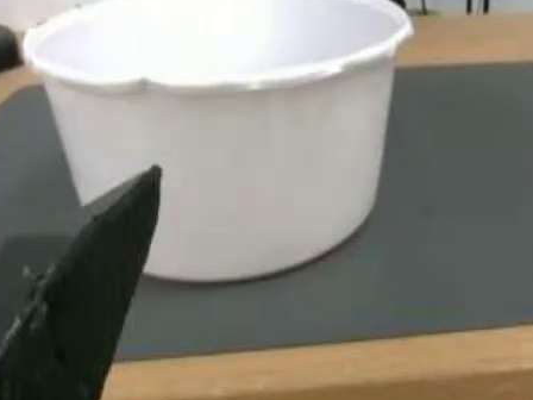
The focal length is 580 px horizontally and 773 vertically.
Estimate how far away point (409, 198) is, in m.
0.412
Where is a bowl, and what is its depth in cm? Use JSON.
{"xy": [225, 126], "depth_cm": 29.1}
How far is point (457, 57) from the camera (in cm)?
68.7
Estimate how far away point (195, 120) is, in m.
0.286
